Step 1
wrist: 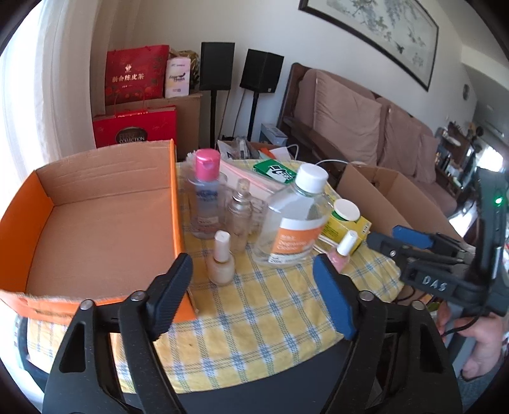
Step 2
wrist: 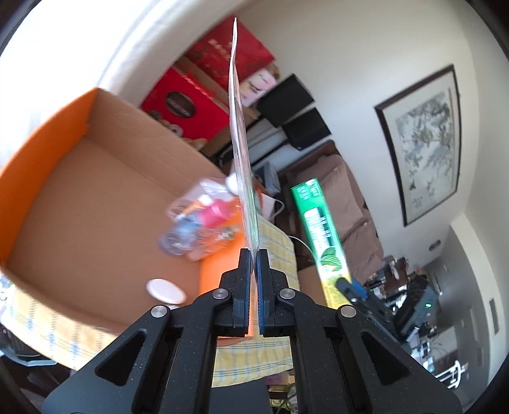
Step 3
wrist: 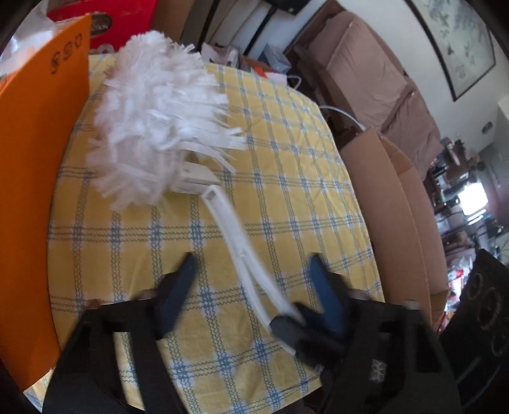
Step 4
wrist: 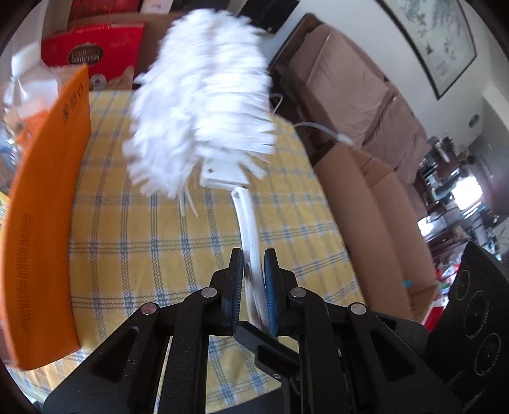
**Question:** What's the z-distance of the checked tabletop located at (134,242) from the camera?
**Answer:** It's 14.6 cm away.

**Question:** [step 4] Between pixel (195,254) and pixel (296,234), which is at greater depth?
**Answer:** I'd go with pixel (296,234).

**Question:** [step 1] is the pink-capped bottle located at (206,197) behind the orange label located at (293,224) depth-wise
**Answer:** Yes.

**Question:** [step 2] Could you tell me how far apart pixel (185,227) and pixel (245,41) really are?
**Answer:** It's about 58.8 cm.

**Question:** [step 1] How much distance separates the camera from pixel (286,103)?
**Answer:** That's 105.0 cm.

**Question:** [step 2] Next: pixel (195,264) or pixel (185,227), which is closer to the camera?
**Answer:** The nearer one is pixel (185,227).

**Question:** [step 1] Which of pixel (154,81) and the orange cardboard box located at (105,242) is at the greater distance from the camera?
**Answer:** That's pixel (154,81).

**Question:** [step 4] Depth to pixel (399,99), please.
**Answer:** Roughly 90.5 cm from the viewpoint.

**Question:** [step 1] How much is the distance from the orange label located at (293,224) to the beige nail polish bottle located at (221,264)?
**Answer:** It's about 8.4 cm.

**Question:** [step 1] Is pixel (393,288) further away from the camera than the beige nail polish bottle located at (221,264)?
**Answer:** Yes.

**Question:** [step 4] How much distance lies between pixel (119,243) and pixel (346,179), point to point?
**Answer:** I get 32.3 cm.

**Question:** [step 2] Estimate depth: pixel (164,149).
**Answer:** 26.7 cm from the camera.

